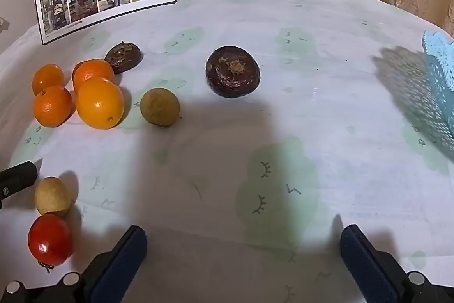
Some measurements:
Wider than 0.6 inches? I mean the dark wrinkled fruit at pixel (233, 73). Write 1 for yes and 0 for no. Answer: 1
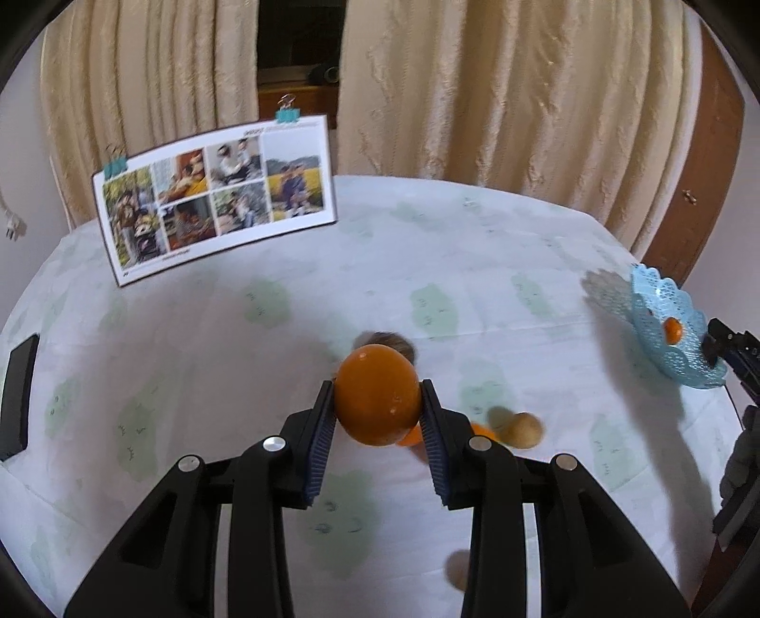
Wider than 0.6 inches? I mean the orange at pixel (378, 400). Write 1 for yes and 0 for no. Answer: 1
